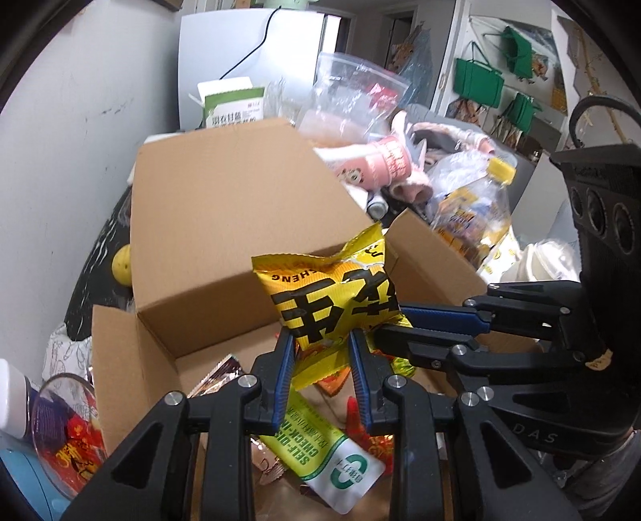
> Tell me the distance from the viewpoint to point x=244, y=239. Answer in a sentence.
Measured from the camera, point x=244, y=239 is 198mm away.
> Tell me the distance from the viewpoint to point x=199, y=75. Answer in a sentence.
Relative to the camera, point x=199, y=75 sits at a depth of 512mm.
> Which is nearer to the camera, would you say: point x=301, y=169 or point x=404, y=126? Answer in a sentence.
Comparing point x=301, y=169 with point x=404, y=126, the nearer to the camera is point x=301, y=169.
